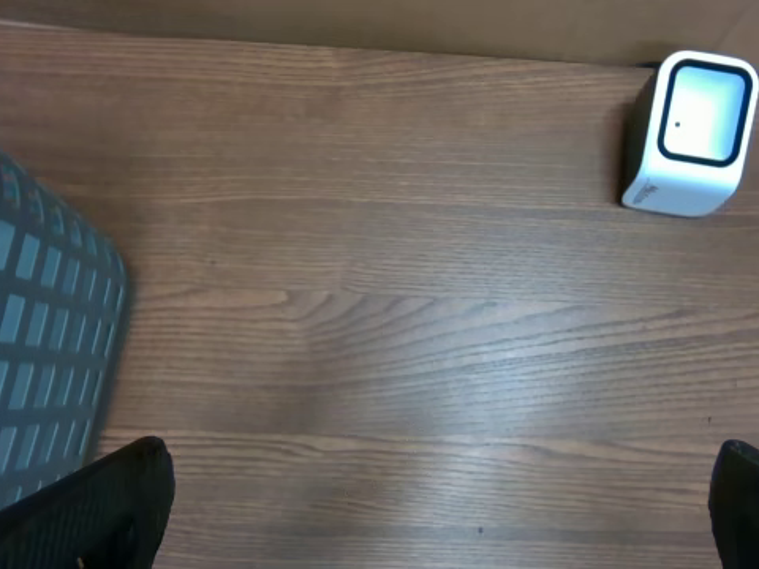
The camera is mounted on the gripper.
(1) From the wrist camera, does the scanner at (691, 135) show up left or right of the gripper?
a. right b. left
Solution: a
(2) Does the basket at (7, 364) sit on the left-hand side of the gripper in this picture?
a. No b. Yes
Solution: b
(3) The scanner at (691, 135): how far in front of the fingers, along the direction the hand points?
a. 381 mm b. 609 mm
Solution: a
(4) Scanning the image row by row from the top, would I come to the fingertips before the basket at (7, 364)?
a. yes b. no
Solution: b
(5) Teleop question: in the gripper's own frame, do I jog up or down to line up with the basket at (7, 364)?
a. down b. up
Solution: a
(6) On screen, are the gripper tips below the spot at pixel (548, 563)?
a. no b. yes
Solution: a
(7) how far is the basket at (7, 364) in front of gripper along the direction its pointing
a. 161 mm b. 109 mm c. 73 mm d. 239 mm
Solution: a
